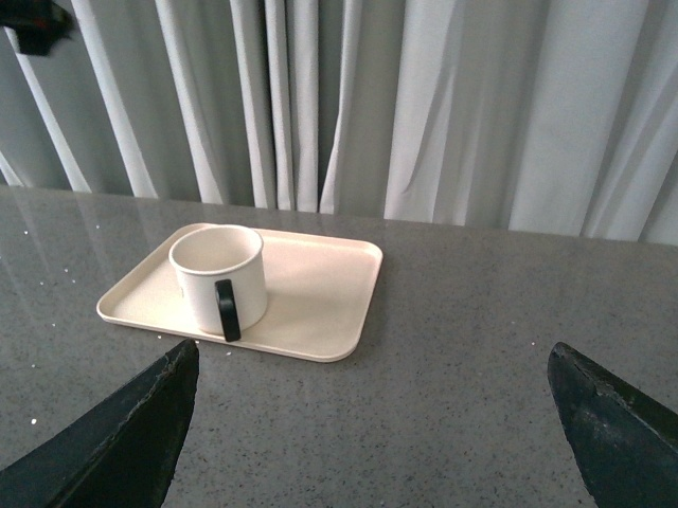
Pixel (617, 61) appears at a camera distance of 47.3 centimetres.
From the viewpoint of this photo, pixel (436, 442) is 34.3 centimetres away.
Pixel (334, 119) and pixel (598, 43) sit about 33.4 centimetres from each other.
